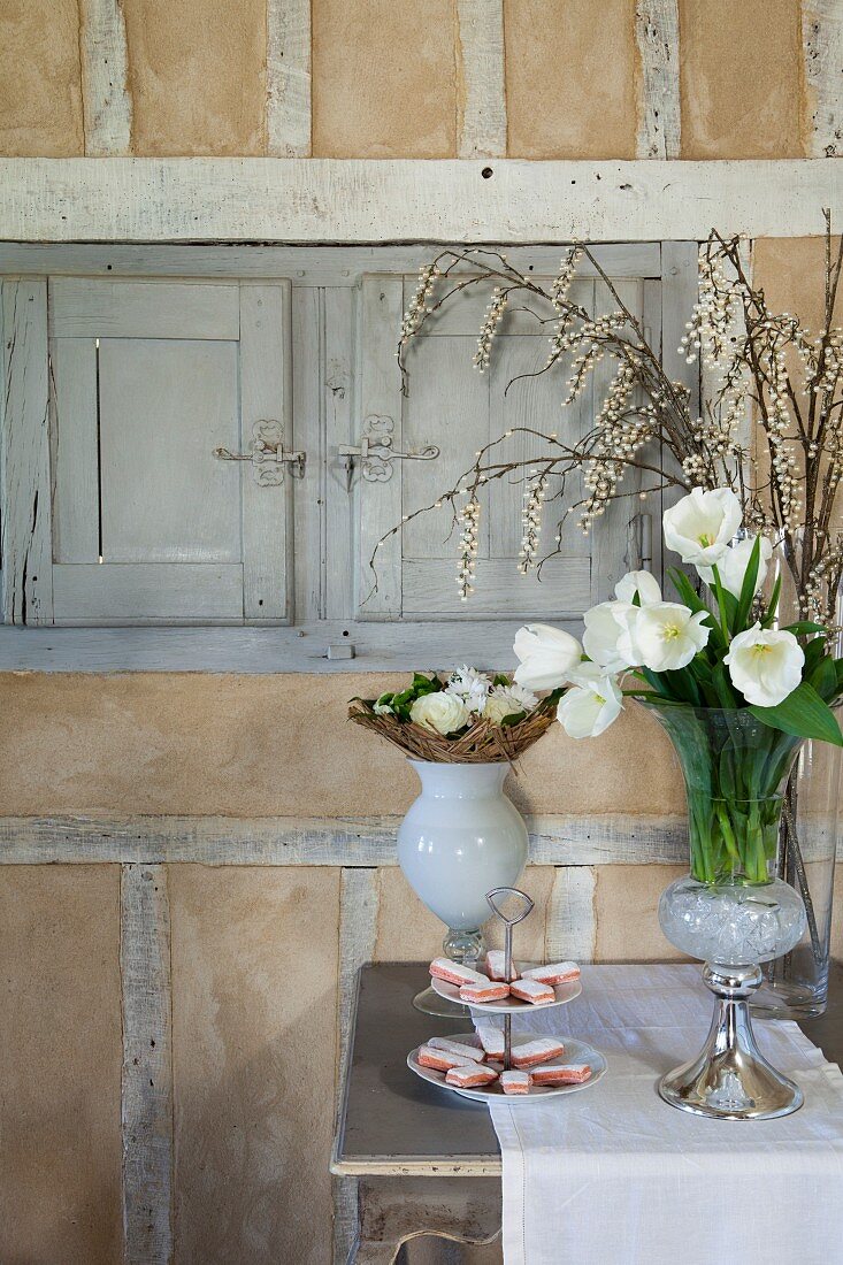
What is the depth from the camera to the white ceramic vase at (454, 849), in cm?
173.5
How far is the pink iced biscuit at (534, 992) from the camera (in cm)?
148.4
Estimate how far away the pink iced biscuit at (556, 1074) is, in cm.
139.6
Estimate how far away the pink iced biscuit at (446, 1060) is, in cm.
142.9
